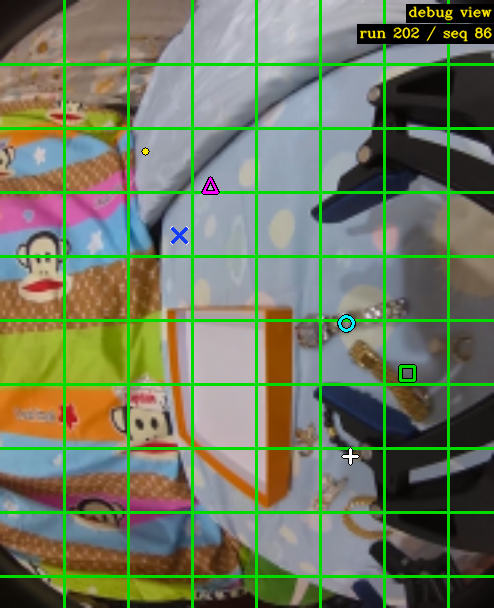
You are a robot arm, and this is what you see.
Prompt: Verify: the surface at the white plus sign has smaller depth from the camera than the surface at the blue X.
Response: yes

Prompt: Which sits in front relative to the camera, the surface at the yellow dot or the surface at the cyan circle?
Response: the surface at the cyan circle

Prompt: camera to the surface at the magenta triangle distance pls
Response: 11.5 inches

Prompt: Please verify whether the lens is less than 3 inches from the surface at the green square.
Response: no

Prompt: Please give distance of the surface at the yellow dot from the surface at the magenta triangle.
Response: 11.6 inches

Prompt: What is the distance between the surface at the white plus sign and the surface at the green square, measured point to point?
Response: 3.4 inches

